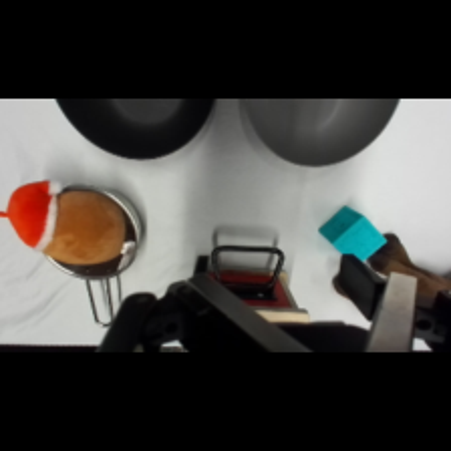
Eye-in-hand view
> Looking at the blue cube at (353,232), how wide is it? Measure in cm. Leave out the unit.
5.3
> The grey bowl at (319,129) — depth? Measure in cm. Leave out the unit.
33.3
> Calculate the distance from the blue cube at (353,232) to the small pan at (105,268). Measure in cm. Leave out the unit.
34.9
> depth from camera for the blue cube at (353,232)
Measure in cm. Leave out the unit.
33.2
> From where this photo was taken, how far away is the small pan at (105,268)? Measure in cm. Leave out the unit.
34.6
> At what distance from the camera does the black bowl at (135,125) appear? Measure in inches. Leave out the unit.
12.6
